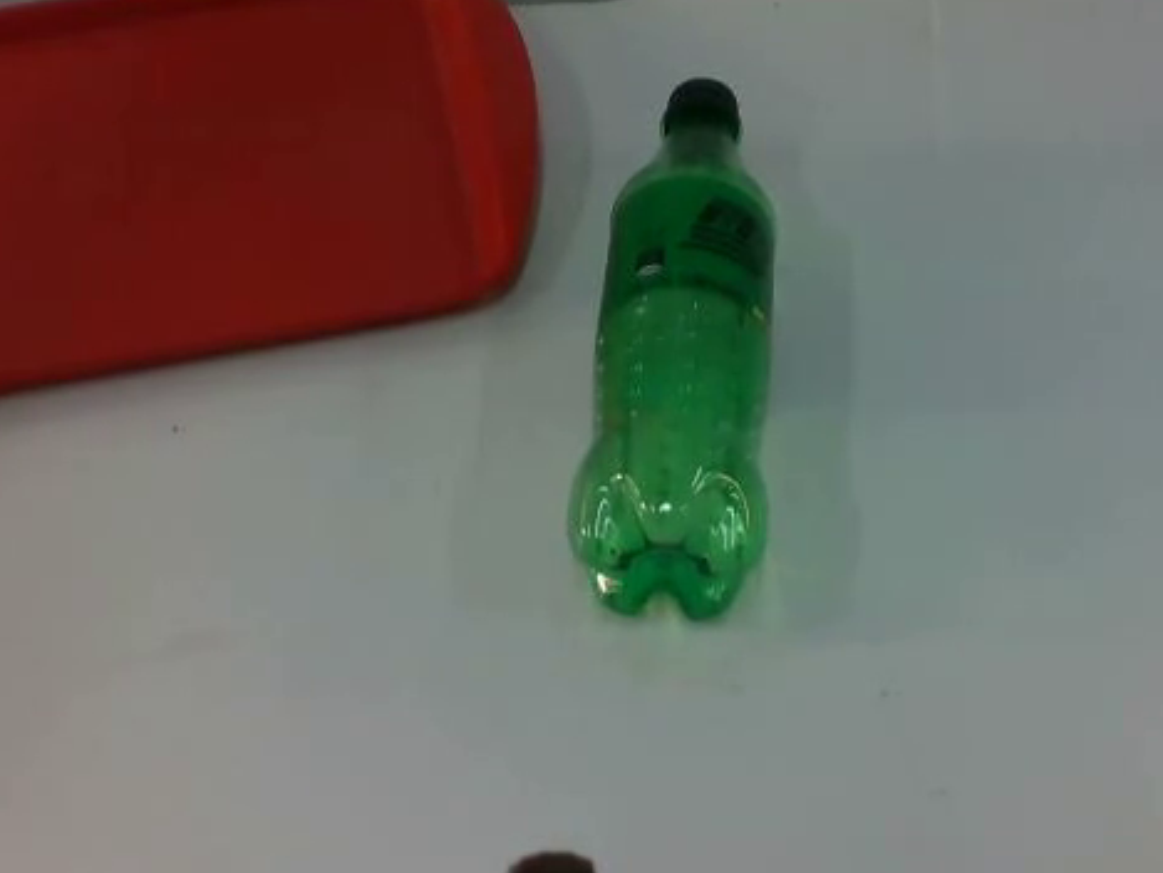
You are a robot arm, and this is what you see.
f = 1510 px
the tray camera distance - 653 millimetres
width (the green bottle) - 58 millimetres
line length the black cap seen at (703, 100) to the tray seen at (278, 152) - 190 millimetres
